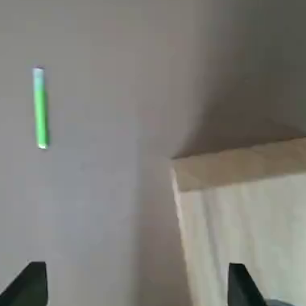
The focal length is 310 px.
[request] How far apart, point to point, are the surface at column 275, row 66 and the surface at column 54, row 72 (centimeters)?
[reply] 36.9
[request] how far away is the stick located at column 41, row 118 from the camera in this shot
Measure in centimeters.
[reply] 53.8
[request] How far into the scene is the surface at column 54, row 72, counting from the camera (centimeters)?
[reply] 52.6
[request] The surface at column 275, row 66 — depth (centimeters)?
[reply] 52.2
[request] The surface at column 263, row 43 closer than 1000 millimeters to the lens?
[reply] yes
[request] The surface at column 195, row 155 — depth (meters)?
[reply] 0.543
